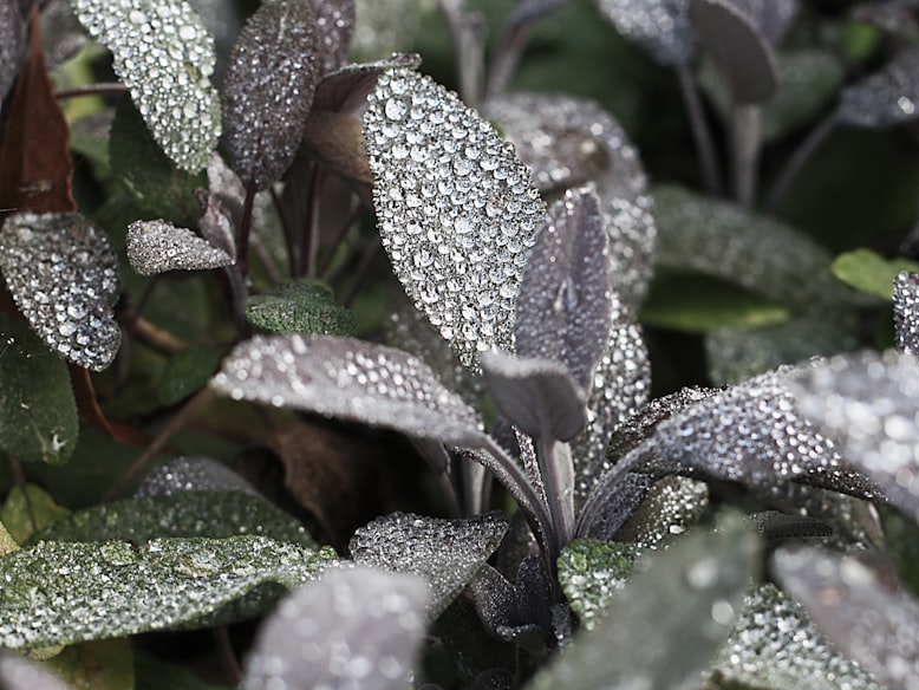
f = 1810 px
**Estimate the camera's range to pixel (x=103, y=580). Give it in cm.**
Approximately 31.7 centimetres.

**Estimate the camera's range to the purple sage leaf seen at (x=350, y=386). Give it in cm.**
Approximately 28.8 centimetres.

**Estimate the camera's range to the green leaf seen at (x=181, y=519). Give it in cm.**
Approximately 35.8 centimetres.

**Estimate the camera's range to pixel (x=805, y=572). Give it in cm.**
Approximately 26.3 centimetres.

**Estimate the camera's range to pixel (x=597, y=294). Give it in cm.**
Approximately 31.4 centimetres.

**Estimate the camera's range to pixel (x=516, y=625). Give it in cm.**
Approximately 33.2 centimetres.

